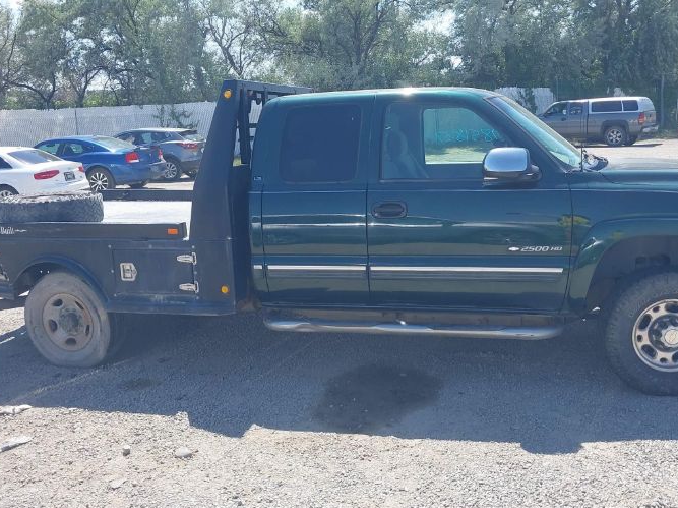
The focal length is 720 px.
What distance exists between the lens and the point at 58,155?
1829 centimetres

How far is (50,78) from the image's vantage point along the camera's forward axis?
35656mm

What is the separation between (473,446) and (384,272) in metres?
1.32

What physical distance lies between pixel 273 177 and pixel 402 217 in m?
0.98

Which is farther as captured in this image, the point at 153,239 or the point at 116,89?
the point at 116,89

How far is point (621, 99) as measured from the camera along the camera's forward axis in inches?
1033

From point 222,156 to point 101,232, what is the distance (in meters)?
1.15

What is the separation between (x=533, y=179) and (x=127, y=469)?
3.00 metres

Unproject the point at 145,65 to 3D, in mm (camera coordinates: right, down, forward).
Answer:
(-9361, -9120, 34945)

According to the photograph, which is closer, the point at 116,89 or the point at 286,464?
the point at 286,464

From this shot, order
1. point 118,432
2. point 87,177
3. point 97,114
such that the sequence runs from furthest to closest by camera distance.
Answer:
point 97,114
point 87,177
point 118,432

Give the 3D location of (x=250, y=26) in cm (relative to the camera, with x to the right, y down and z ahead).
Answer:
(-436, -1118, 3542)

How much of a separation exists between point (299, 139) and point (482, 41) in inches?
1202

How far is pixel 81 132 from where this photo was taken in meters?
31.5

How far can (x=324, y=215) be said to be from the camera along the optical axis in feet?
16.2

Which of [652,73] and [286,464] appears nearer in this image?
[286,464]

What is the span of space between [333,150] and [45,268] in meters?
2.61

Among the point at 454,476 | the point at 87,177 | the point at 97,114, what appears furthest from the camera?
the point at 97,114

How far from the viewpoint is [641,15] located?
3397 centimetres

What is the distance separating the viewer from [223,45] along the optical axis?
3583cm

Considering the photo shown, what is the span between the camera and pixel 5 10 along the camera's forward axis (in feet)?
114

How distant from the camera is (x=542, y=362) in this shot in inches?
211

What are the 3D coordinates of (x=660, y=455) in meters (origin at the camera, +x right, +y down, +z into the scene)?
(1.75, 1.10, 3.92)
